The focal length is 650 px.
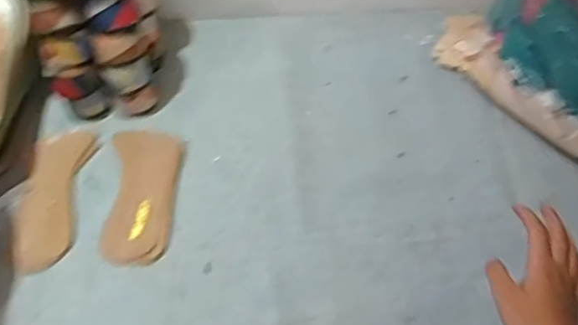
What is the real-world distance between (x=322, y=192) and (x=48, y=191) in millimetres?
299

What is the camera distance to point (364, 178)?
29.43 inches

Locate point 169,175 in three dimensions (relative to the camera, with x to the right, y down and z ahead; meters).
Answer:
(-0.131, 0.012, 0.759)

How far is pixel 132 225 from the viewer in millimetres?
724

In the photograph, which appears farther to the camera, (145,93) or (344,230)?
(145,93)

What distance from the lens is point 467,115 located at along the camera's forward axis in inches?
30.30

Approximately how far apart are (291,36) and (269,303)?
0.376 m

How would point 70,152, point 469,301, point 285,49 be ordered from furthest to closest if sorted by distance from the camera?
1. point 285,49
2. point 70,152
3. point 469,301

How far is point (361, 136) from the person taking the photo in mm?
783

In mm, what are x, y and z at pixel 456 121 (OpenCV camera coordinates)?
(205, -51, 769)

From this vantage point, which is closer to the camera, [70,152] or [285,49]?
[70,152]

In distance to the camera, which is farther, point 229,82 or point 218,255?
point 229,82

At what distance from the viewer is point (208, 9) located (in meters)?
0.882

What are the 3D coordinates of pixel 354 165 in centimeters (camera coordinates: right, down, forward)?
(8.0, 0.2, 76.0)

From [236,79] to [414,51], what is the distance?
0.235 meters

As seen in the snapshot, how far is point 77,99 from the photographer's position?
2.615 ft

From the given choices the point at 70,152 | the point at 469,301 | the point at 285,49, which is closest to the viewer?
the point at 469,301

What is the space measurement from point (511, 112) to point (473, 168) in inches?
3.61

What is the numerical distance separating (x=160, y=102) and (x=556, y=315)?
513 millimetres

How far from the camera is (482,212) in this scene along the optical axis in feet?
2.317

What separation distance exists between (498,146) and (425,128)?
8.9 centimetres

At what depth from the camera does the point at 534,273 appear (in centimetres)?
57.1

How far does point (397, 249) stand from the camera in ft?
2.288
